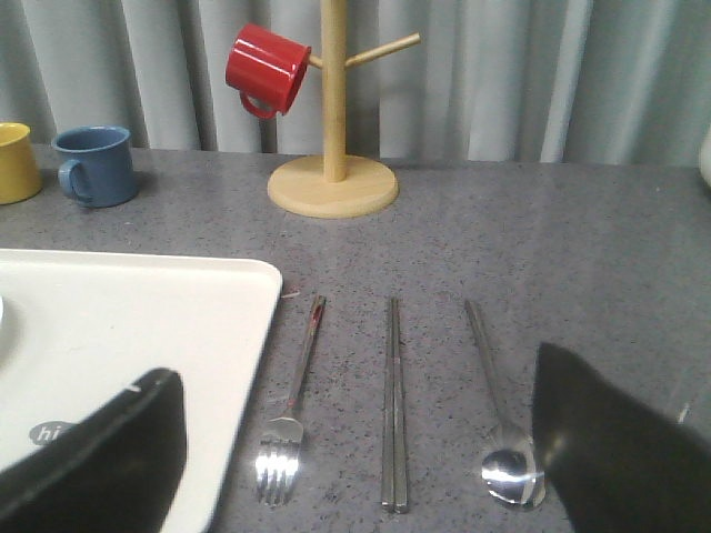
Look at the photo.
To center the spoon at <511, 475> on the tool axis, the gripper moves 8.7 centimetres to the right and 15.9 centimetres down.
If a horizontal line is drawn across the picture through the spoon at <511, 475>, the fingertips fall above it.
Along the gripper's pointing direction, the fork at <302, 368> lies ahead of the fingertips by 23.2 centimetres.
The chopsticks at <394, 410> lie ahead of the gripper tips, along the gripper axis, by 19.7 centimetres.
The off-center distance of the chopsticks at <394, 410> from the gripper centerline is 2.3 centimetres to the right.
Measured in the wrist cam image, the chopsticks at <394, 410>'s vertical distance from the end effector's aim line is 14.7 centimetres down.
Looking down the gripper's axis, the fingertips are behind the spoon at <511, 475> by 15.3 centimetres.
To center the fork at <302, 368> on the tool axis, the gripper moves 3.9 centimetres to the left and 13.8 centimetres down.
